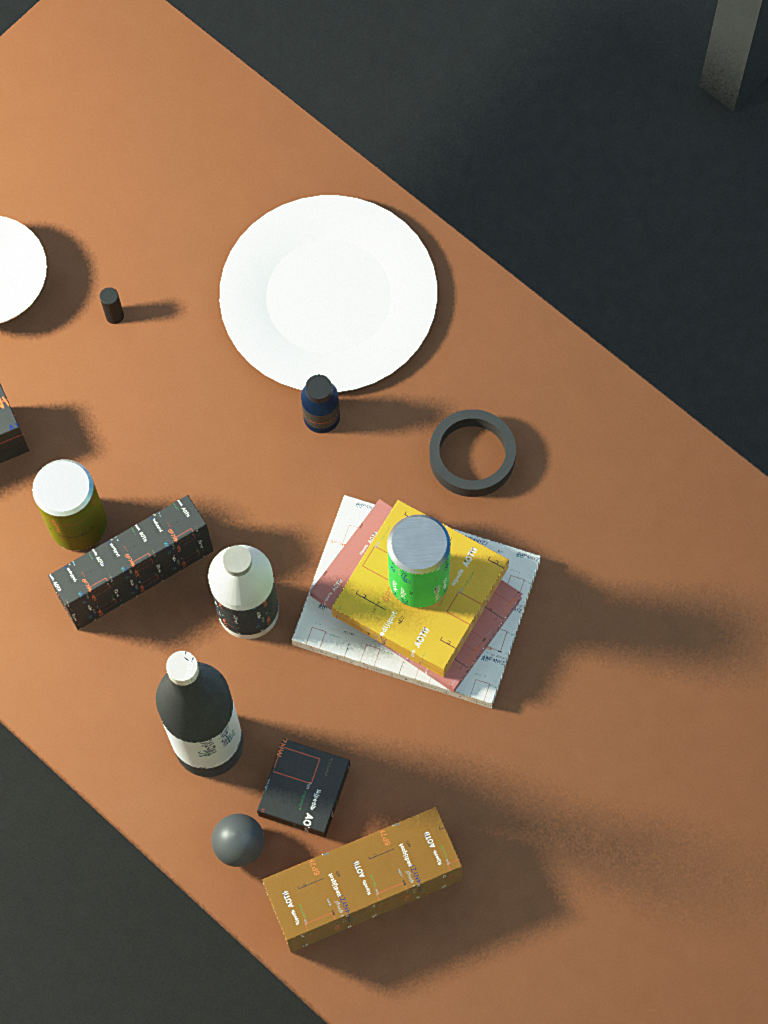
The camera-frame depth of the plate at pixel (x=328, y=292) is 2.65m.
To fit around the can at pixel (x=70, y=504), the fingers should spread 0.06m.
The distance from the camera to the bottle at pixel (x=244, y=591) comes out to 2.38m.
